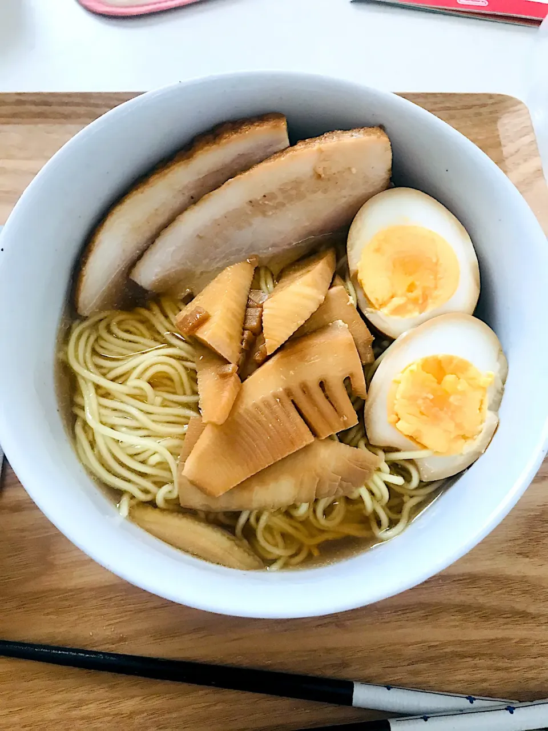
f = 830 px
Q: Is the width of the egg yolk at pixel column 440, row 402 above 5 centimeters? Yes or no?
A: no
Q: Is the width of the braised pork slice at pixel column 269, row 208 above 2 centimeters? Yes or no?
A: yes
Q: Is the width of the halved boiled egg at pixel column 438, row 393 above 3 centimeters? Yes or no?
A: yes
